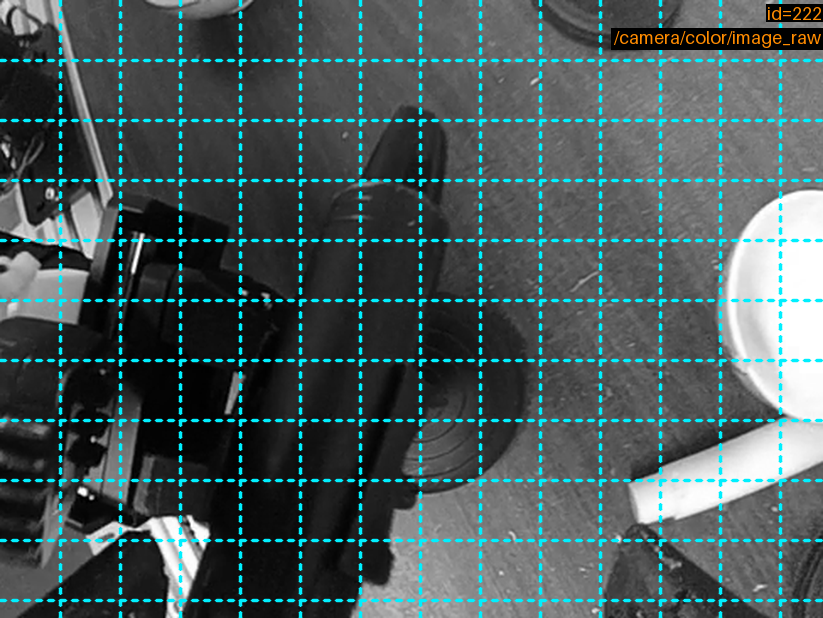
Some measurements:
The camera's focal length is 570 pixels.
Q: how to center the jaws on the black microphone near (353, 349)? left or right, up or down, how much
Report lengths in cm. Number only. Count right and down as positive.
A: [-0.7, -2.3]
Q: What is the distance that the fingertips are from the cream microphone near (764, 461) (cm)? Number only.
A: 25.5
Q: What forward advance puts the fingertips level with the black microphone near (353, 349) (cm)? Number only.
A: 3.8
